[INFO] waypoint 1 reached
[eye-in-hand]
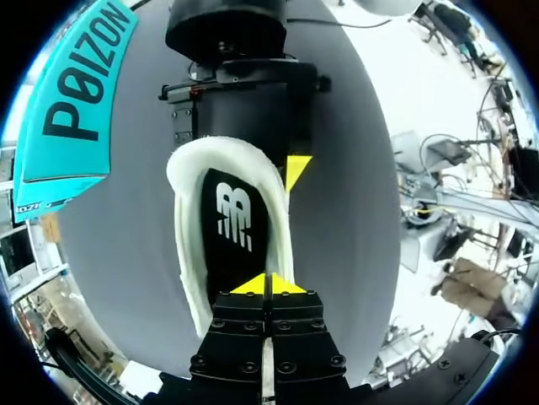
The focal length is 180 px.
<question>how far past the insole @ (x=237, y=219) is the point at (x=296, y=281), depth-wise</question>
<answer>Estimated 0.049 meters.</answer>
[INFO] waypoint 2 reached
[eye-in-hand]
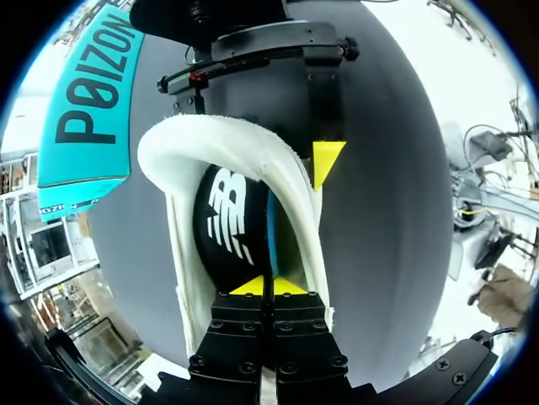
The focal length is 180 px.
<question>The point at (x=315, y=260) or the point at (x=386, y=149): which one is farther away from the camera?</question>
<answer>The point at (x=386, y=149) sits farther back.</answer>
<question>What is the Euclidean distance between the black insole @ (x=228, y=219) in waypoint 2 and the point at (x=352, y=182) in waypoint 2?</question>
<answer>I'd say 0.104 meters.</answer>
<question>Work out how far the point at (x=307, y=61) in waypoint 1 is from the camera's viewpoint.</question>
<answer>Somewhere near 0.165 meters.</answer>
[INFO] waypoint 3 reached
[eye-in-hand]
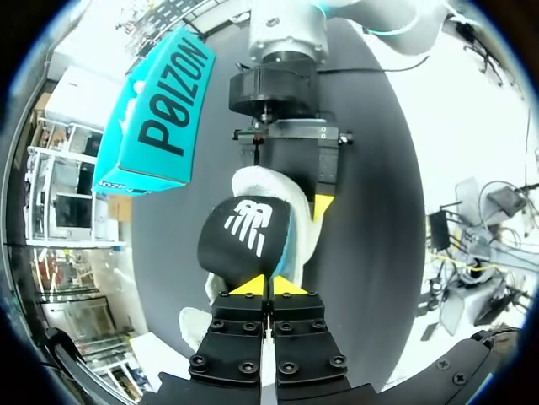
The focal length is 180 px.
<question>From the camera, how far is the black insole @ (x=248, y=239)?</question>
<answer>I'd say 0.121 meters.</answer>
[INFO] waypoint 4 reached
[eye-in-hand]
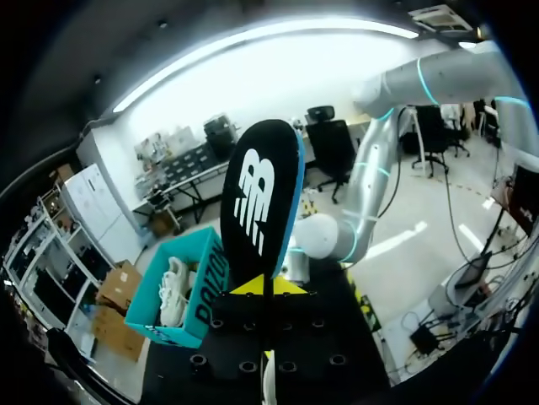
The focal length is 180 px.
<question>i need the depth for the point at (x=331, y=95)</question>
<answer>I'd estimate 2.389 meters.</answer>
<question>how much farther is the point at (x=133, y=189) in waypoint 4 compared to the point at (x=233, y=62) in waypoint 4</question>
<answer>Approximately 0.741 meters.</answer>
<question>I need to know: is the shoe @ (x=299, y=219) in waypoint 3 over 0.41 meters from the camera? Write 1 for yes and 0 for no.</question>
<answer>0</answer>
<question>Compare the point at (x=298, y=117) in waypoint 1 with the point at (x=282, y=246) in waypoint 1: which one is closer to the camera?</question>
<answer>The nearer one is the point at (x=282, y=246) in waypoint 1.</answer>
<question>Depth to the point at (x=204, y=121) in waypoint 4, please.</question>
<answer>Roughly 2.273 meters.</answer>
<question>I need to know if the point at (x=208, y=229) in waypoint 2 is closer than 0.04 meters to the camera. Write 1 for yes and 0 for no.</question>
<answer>0</answer>
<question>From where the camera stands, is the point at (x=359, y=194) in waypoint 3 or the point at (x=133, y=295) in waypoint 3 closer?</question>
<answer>The point at (x=359, y=194) in waypoint 3 is in front.</answer>
